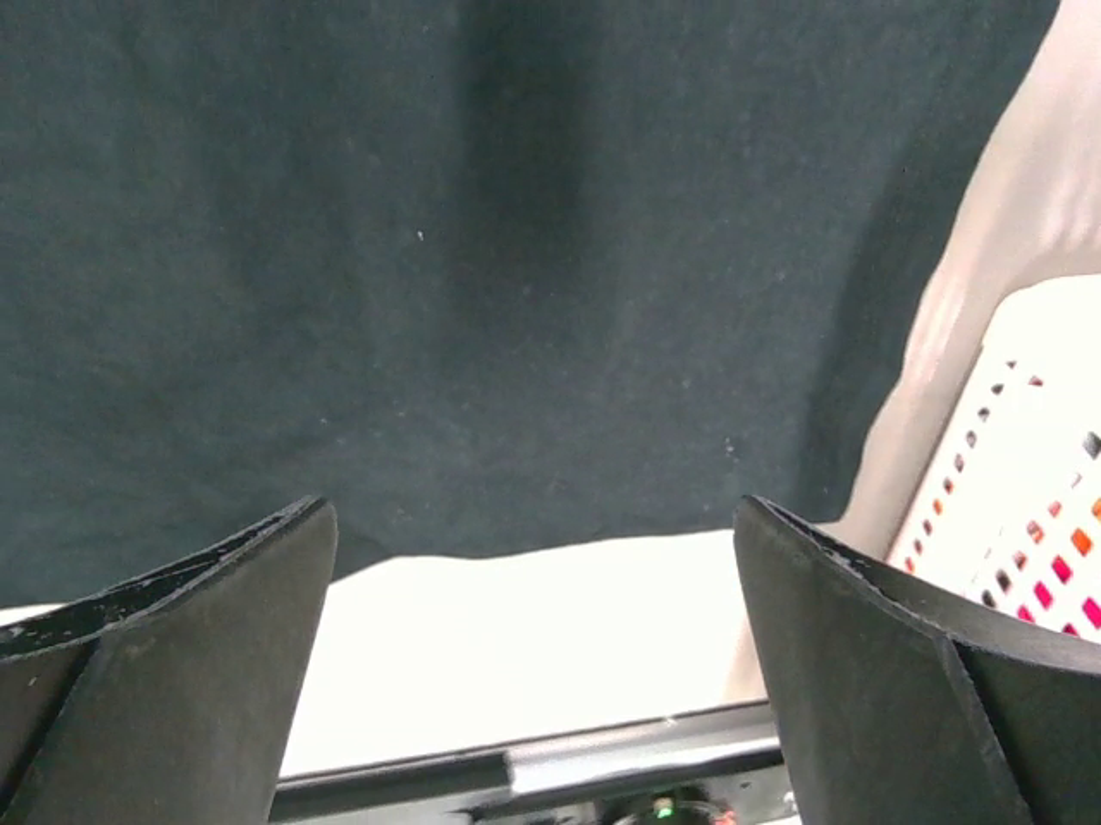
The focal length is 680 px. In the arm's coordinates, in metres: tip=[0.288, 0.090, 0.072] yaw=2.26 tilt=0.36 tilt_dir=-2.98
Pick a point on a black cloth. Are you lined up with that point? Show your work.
Black cloth: pixel (518, 275)
Where the gripper would land: (498, 381)
Gap right in the image ≈ 0.006 m
Gap up in the image ≈ 0.033 m
Image right, in the arm's axes = (cos(yaw), sin(yaw)) = (cos(2.26), sin(2.26)) = (-0.636, 0.772)
Image up, in the arm's axes = (-sin(yaw), cos(yaw)) = (-0.772, -0.636)
Move = gap right × image right + gap up × image up = 0.006 × (-0.636, 0.772) + 0.033 × (-0.772, -0.636) = (-0.029, -0.016) m
Target = tip + move = (0.288, 0.090) + (-0.029, -0.016) = (0.259, 0.074) m
Distance to move = √((-0.029)² + (-0.016)²) = 0.033 m
Lined up (within 0.02 m)? 0.033 ≥ 0.02, so no
